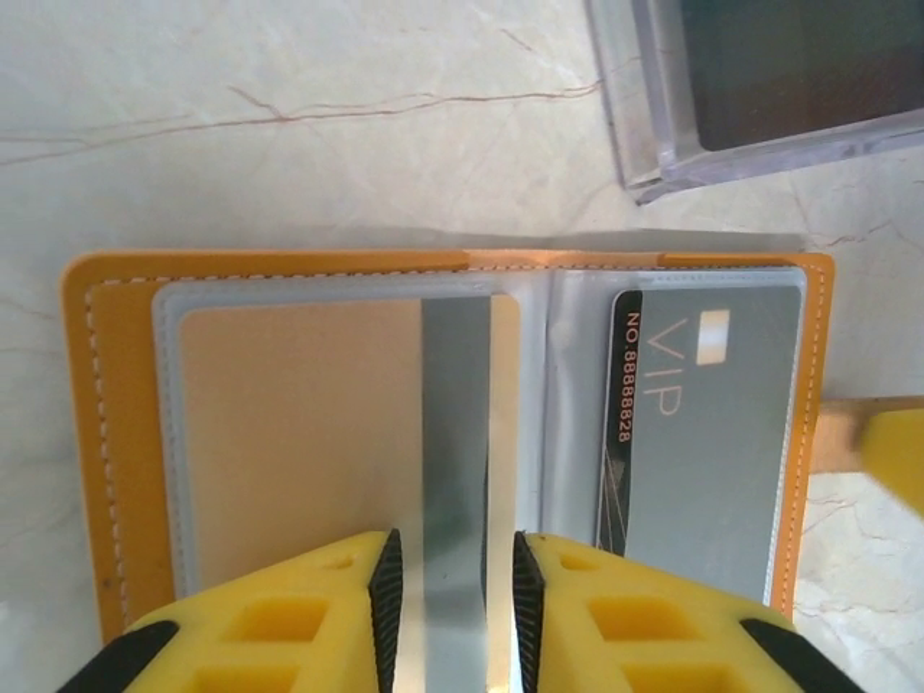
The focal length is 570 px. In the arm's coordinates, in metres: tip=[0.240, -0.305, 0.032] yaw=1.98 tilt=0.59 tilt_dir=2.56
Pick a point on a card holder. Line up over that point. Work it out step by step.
Card holder: at (120, 296)
Going straight down, the gripper lands at: (442, 548)
Error right in the image: about -0.045 m
Error up in the image: about 0.045 m
Image right, in the arm's axes = (cos(yaw), sin(yaw)) = (cos(1.98), sin(1.98)) = (-0.398, 0.917)
Image up, in the arm's axes = (-sin(yaw), cos(yaw)) = (-0.917, -0.398)
Move = error right * image right + error up * image up = -0.045 * (-0.398, 0.917) + 0.045 * (-0.917, -0.398) = (-0.023, -0.059) m
Target = tip + move = (0.240, -0.305) + (-0.023, -0.059) = (0.217, -0.364) m
Distance to move = sqrt((-0.023)^2 + (-0.059)^2) = 0.063 m
Lined up to begin with (within 0.02 m)? 0.063 >= 0.02, so no
